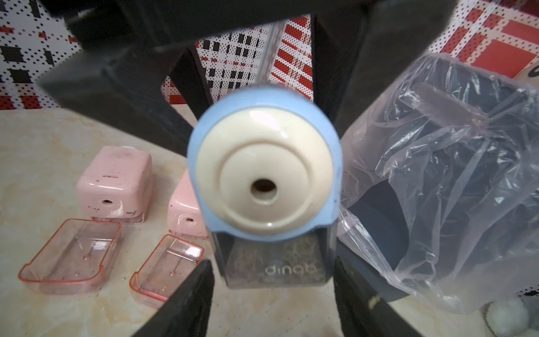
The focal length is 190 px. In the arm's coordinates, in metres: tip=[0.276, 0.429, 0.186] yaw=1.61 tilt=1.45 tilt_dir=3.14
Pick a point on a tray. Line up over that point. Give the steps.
Tray: at (276, 268)
Spot straight below the gripper: (272, 273)
Error right in the picture ≈ -0.003 m
Error up in the picture ≈ -0.005 m, ignoring height (the point only appears above the landing spot because of the viewpoint)
Picture right, in the arm's axes = (cos(yaw), sin(yaw)) = (cos(1.61), sin(1.61)) = (-0.039, 0.999)
Picture up, in the arm's axes = (-sin(yaw), cos(yaw)) = (-0.999, -0.039)
Move = error right × picture right + error up × picture up = -0.003 × (-0.039, 0.999) + (-0.005) × (-0.999, -0.039) = (0.005, -0.003) m
Goal = tip + move = (0.276, 0.429) + (0.005, -0.003) = (0.281, 0.426) m
Length of the move = √(0.005² + (-0.003)²) = 0.006 m
Already lined up (within 0.02 m)? 0.006 < 0.02, so yes
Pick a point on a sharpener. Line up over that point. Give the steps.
Sharpener: at (263, 181)
Spot straight below the gripper: (272, 273)
Error right in the picture ≈ -0.022 m
Error up in the picture ≈ -0.001 m
Picture right, in the arm's axes = (cos(yaw), sin(yaw)) = (cos(1.61), sin(1.61)) = (-0.039, 0.999)
Picture up, in the arm's axes = (-sin(yaw), cos(yaw)) = (-0.999, -0.039)
Move = error right × picture right + error up × picture up = -0.022 × (-0.039, 0.999) + (-0.001) × (-0.999, -0.039) = (0.002, -0.022) m
Goal = tip + move = (0.276, 0.429) + (0.002, -0.022) = (0.278, 0.407) m
Length of the move = √(0.002² + (-0.022)²) = 0.022 m
Already lined up (within 0.02 m)? 0.022 ≥ 0.02, so no
